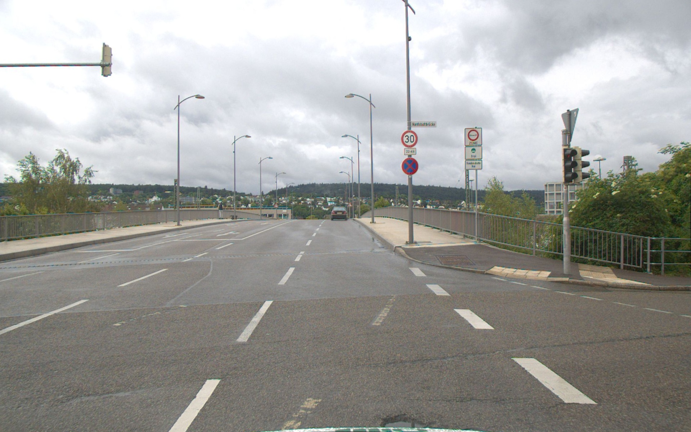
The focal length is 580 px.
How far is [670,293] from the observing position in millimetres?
12393

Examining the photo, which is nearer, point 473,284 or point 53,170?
point 473,284

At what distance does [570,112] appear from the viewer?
1461cm

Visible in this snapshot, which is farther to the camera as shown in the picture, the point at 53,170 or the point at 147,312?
the point at 53,170

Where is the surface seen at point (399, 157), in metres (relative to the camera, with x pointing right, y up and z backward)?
(1.69, 1.84, -20.22)

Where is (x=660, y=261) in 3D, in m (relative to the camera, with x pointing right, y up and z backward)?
(9.50, -1.42, -17.84)

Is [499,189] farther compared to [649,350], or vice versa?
[499,189]

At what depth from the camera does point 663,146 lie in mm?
20710

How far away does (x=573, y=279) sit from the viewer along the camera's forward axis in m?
13.7

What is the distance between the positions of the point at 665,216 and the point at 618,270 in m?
2.89

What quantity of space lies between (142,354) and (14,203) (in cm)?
4399

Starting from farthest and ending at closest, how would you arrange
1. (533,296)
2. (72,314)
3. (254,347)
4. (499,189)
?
(499,189), (533,296), (72,314), (254,347)

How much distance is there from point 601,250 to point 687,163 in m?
5.56

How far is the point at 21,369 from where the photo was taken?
5.72 metres

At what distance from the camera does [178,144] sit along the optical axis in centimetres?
4007

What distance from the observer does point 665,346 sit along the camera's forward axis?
6887 millimetres

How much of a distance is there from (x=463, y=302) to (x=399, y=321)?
2.17 metres

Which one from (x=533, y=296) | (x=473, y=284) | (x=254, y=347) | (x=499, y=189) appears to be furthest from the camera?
(x=499, y=189)

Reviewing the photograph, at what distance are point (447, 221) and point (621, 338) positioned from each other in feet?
61.8

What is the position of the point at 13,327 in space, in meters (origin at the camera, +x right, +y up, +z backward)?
(-4.46, -1.45, -7.68)

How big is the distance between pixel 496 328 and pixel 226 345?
3.55 m

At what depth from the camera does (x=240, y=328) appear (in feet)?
25.0

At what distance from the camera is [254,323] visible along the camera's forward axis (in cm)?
799
